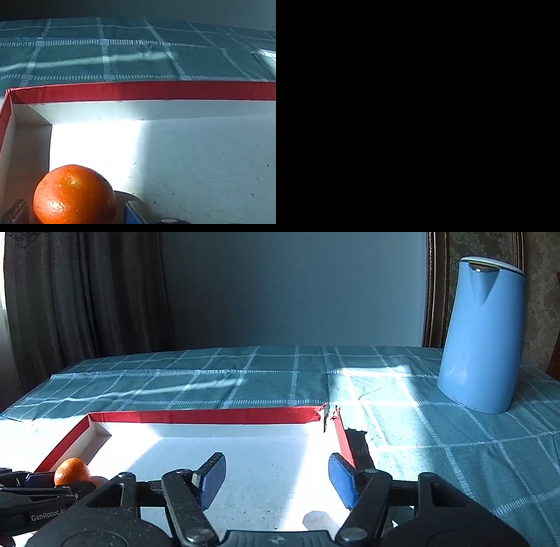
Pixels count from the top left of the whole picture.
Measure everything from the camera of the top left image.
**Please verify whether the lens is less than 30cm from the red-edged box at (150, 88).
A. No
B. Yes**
B.

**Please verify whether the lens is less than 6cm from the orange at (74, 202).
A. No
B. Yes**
A.

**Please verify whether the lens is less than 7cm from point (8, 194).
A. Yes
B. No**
B.

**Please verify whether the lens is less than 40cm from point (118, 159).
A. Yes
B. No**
A.

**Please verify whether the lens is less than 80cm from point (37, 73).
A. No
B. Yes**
B.

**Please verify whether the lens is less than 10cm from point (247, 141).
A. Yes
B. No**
B.

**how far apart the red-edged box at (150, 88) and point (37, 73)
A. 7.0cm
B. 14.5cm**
B.

